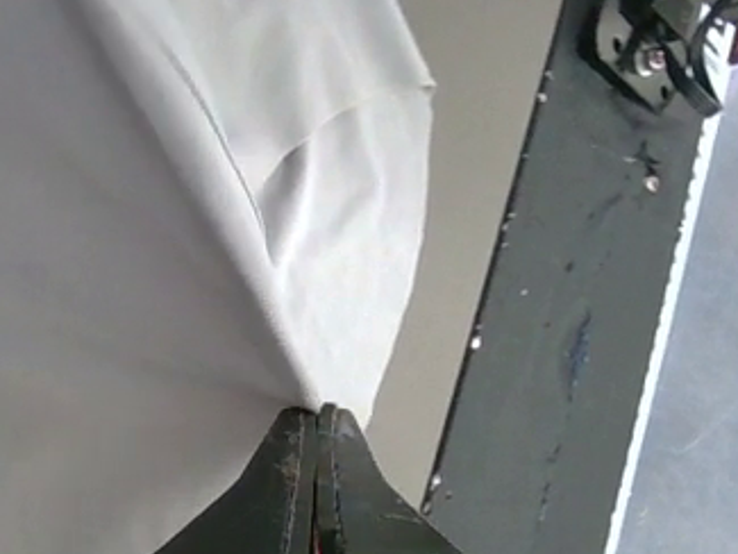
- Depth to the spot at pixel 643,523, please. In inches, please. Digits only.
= 16.3
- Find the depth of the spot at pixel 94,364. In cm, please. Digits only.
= 17.3
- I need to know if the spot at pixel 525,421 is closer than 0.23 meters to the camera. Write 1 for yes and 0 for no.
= 0
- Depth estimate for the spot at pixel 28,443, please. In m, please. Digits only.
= 0.189
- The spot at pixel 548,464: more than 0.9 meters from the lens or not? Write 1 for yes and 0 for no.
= 0
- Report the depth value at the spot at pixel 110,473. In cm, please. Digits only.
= 18.1
